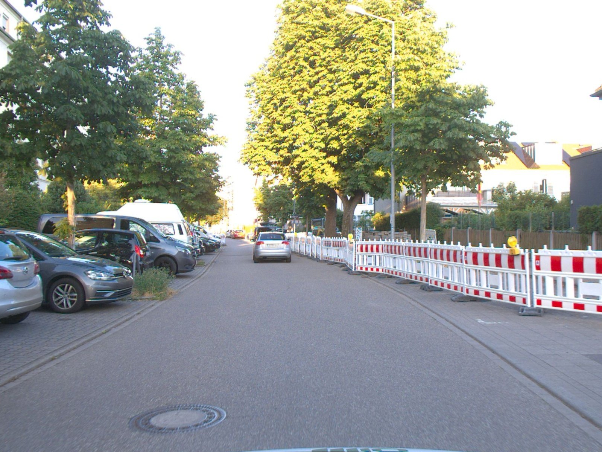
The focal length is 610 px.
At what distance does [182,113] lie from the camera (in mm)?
26746

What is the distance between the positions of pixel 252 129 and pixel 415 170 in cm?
2297

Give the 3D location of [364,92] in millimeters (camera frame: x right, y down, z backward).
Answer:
(3341, -6710, -31832)

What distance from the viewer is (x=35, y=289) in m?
9.42

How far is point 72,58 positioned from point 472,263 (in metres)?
9.31

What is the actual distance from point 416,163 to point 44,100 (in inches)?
446

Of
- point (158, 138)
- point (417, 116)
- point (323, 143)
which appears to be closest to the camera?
point (417, 116)

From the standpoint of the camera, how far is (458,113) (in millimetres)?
18805

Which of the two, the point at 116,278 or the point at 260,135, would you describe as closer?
the point at 116,278

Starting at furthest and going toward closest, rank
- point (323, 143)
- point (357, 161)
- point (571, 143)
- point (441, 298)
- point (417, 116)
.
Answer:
point (571, 143)
point (323, 143)
point (357, 161)
point (417, 116)
point (441, 298)

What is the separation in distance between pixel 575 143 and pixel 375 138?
109ft

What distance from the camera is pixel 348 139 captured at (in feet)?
107

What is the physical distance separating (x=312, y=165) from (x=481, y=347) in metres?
27.9

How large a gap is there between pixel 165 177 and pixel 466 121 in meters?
13.6

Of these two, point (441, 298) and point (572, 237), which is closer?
point (441, 298)

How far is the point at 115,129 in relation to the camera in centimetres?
1364

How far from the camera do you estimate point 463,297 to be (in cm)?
1248

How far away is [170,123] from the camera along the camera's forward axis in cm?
2662

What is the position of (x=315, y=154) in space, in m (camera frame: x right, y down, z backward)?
(0.85, -3.93, -35.38)

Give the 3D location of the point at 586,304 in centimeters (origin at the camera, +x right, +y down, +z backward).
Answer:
(470, 123, -982)

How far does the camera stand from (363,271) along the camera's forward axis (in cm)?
2090

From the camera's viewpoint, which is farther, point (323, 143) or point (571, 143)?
point (571, 143)

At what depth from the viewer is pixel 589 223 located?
19.4 meters
